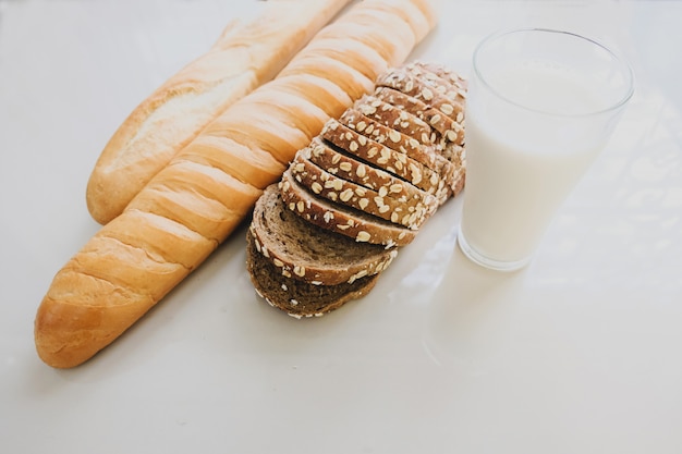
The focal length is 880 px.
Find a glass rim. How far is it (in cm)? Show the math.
Pixel: (560, 33)
Edges: (473, 54), (633, 86)
Size in the image = sqrt((633 - 473)^2 + (86 - 54)^2) = 163 px
Real size: about 8.4 cm
Distance from the camera = focal length * real size / size in the image = 880 * 8.4 / 163 = 45.3 cm
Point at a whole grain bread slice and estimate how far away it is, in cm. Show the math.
Pixel: (311, 246)
Edges: (252, 221), (380, 271)
Size in the image = sqrt((380 - 252)^2 + (271 - 221)^2) = 137 px
Real size: about 8.1 cm
Distance from the camera = focal length * real size / size in the image = 880 * 8.1 / 137 = 52.0 cm
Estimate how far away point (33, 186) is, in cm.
59.7
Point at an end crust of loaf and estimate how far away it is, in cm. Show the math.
Pixel: (300, 290)
Edges: (248, 273), (364, 295)
Size in the image = sqrt((364 - 248)^2 + (295 - 273)^2) = 118 px
Real size: about 6.9 cm
Distance from the camera = focal length * real size / size in the image = 880 * 6.9 / 118 = 51.5 cm
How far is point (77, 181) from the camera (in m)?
0.600
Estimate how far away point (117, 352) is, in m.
0.511
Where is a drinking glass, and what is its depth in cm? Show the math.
Pixel: (532, 135)
Edges: (484, 266), (571, 33)
Size in the image = sqrt((571 - 484)^2 + (266 - 33)^2) = 249 px
Real size: about 13.2 cm
Distance from the camera = focal length * real size / size in the image = 880 * 13.2 / 249 = 46.7 cm
